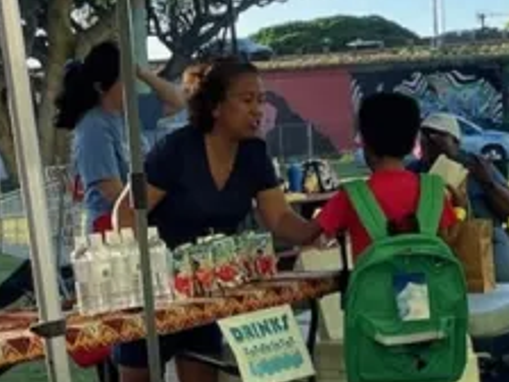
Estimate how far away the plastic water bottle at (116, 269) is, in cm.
371.1
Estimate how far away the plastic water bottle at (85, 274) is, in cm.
367.2
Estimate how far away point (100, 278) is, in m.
3.678
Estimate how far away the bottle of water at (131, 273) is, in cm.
374.0
